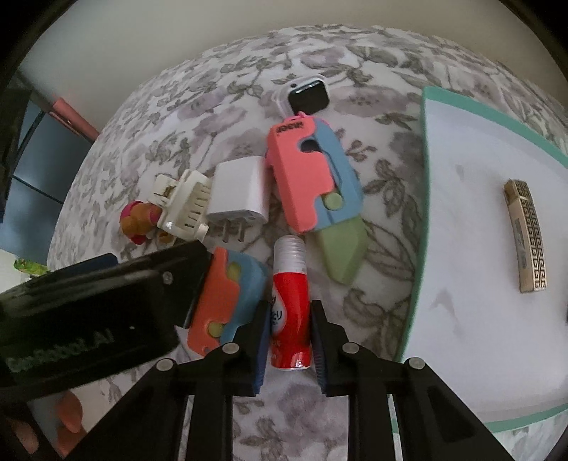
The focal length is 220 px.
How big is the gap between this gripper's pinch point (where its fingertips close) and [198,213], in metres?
0.095

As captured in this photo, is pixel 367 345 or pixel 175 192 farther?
pixel 175 192

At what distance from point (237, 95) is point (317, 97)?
4.56 inches

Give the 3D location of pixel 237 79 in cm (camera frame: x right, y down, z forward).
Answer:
(-6.3, -21.3, 20.6)

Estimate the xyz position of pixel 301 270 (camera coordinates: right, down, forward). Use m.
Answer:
(0.007, 0.011, 0.115)

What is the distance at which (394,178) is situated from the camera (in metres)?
0.130

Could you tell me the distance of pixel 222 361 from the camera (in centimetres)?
6.9

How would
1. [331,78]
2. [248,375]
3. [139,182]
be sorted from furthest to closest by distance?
[139,182] → [331,78] → [248,375]

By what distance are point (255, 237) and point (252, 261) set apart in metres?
0.030

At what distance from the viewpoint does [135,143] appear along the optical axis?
0.868 feet

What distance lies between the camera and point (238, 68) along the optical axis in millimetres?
240

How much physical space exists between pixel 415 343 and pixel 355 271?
0.056 metres

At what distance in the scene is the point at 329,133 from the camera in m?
0.118

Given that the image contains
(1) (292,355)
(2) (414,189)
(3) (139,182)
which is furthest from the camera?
(3) (139,182)

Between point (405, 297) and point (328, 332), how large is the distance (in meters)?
0.056

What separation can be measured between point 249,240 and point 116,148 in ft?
1.330

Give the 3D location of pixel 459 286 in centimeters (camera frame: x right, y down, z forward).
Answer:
(10.1, 2.2, 9.9)

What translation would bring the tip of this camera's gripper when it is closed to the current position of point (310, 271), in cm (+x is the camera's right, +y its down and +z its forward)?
(1.3, -2.3, 0.1)

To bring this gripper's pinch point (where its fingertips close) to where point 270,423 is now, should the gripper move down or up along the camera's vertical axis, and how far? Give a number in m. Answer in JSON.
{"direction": "down", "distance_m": 0.076}

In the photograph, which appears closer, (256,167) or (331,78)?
(256,167)

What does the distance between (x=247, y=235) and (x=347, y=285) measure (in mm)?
75

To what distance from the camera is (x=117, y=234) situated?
20.5 cm

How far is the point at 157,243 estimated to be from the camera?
176mm

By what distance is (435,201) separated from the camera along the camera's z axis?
4.54 inches

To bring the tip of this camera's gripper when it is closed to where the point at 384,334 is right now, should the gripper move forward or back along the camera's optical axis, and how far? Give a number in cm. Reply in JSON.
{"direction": "back", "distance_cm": 2.1}

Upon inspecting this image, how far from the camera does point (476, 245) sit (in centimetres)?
10.0
